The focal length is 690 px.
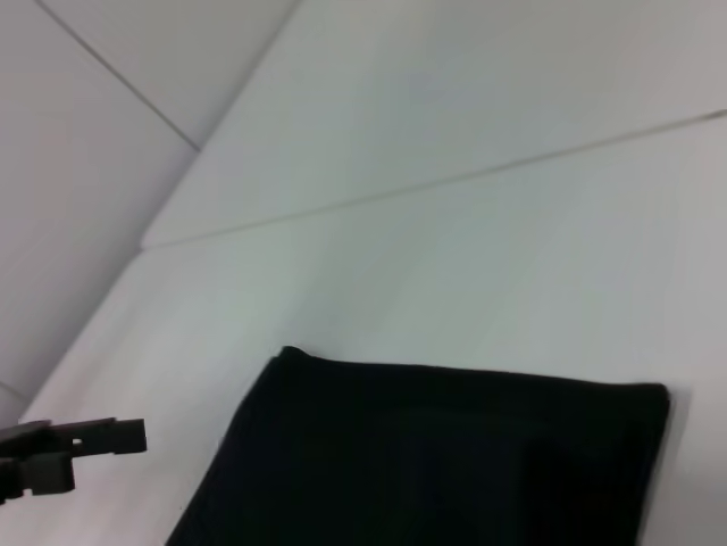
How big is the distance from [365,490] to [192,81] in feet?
2.44

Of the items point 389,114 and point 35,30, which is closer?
point 389,114

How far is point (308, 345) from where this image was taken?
1.575 feet

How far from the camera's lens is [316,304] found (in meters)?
0.51

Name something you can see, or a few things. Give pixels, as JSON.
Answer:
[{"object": "shirt", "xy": [443, 456]}]

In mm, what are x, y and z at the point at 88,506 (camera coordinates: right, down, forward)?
(-220, 180, 542)

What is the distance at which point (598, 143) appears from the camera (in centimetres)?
41.4

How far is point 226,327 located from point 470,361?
274 mm

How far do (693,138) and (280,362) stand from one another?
29.1 centimetres

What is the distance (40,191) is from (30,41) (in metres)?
0.17

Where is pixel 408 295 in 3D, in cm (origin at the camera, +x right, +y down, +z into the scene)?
(2.5, 1.3, 44.1)

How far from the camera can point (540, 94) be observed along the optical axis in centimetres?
48.7

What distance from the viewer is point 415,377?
387 millimetres

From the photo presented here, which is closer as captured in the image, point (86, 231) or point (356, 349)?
point (356, 349)

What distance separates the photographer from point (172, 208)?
0.88 m

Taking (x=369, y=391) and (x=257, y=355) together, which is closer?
(x=369, y=391)

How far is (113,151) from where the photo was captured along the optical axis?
87.9cm

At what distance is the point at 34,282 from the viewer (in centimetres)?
82.1
